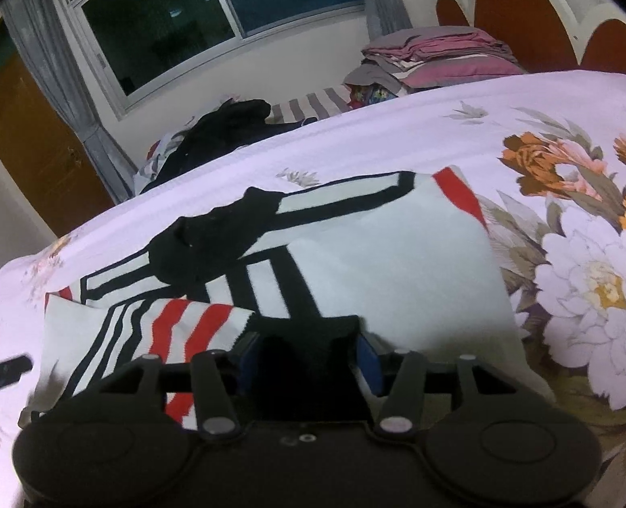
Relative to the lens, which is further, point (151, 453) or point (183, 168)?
point (183, 168)

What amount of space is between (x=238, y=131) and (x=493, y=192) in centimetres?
104.9

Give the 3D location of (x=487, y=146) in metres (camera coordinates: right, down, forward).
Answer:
(0.182, -0.115, 0.261)

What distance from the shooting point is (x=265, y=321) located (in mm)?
177

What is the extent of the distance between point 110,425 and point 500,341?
0.532 feet

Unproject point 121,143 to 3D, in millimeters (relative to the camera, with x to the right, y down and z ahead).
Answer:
(-1234, -735, 1568)

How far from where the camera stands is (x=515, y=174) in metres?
0.223

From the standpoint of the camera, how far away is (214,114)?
1134 millimetres

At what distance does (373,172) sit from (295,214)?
0.088 m

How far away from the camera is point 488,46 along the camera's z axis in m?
0.681

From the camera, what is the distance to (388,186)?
24.9 centimetres

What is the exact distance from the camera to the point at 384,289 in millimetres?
175

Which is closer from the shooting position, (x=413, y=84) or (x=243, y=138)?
(x=413, y=84)

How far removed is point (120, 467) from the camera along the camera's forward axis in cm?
3.5

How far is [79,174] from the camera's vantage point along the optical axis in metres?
1.549

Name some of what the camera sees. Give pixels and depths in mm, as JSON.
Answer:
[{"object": "black collar", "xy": [218, 232], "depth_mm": 287}, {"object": "red-striped sleeve", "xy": [174, 329], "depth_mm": 201}]

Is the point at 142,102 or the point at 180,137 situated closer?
the point at 180,137

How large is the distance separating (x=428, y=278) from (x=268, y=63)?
67.62 inches
